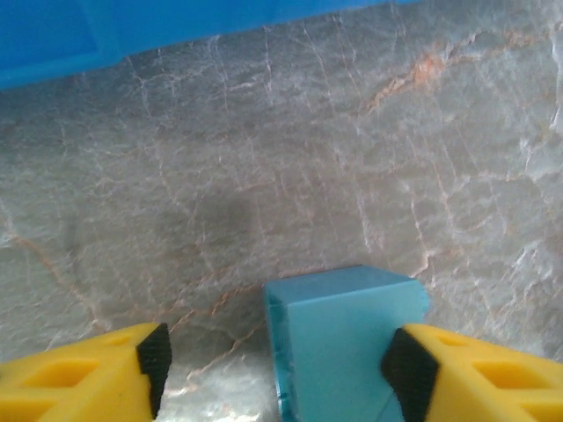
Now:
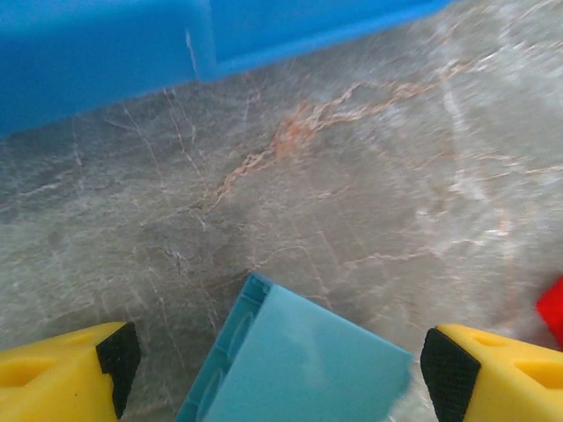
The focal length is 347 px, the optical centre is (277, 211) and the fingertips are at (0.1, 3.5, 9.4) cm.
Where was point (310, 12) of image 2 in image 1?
out of view
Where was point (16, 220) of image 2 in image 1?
[222, 108]
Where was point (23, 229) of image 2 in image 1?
[227, 116]
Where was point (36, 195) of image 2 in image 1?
[237, 90]
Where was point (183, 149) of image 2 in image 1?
[346, 67]
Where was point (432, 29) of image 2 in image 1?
out of view
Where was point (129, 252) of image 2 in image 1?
[302, 144]
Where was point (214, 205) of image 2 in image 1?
[366, 115]
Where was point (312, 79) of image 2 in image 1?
[447, 21]
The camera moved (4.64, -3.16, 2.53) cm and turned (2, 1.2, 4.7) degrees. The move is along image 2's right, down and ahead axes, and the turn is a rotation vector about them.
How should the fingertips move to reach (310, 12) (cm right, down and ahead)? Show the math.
Same point in image 1: out of view, so can't triangulate
Depth ≈ 7.6 cm
Right of the camera = (x − centre x) × depth ÷ focal length = (310 − 277) × 7.6 ÷ 347 = 0.7 cm
Down from the camera = (y − centre y) × depth ÷ focal length = (12 − 211) × 7.6 ÷ 347 = -4.4 cm
Offset = (right, down, depth) − fingertips = (0.7, -4.4, 7.6) − (0.1, 3.5, 9.4) = (0.6, -7.9, -1.8) cm
Between the fingers? no
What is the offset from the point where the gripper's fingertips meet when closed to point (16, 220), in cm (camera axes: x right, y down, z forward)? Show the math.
Same point in image 1: (222, 108)
Lens distortion: small
Without the rotation = (222, 108) rotated by (-2, -1.2, -4.7) degrees = (207, 126)
Shift in x = 207 − 16 = 191 px
Pixels from centre = 207 − 277 = -70 px
Depth = (focal length × move right − pixels from centre × move ahead) ÷ shift = (347 × 4.64 − (-70) × 2.53) ÷ 191 = (1610.08 − (-177.1)) ÷ 191 = 1787.18 ÷ 191 = 9.4 cm
Right of the camera = (x − centre x) × depth ÷ focal length = (16 − 277) × 9.4 ÷ 347 = -7.1 cm
Down from the camera = (y − centre y) × depth ÷ focal length = (220 − 211) × 9.4 ÷ 347 = 0.2 cm
Offset = (right, down, depth) − fingertips = (-7.1, 0.2, 9.4) − (0.1, 3.5, 9.4) = (-7.2, -3.3, 0.0) cm
Between the fingers? no
